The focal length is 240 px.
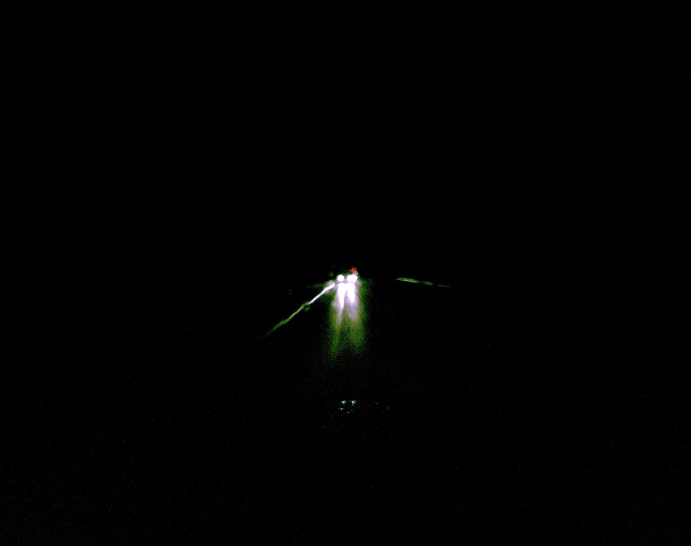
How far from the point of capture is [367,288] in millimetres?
23961

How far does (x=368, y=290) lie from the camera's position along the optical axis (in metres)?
20.7

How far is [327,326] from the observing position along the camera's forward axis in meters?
7.78

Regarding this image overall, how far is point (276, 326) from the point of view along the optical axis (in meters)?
7.42

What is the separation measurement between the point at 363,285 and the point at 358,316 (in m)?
19.0

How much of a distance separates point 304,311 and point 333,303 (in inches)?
102

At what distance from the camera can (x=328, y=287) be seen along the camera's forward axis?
87.7 feet

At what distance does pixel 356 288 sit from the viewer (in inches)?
1001

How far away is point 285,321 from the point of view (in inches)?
331

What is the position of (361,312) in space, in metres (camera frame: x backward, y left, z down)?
(-10.20, -0.63, 1.56)

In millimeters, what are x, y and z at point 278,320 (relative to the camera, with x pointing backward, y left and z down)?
(-8013, 2258, 1483)

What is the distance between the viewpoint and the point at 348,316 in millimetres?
9631

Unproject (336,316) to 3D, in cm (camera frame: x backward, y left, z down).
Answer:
(-950, 42, 159)

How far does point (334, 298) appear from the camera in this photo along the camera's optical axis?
16.4 m
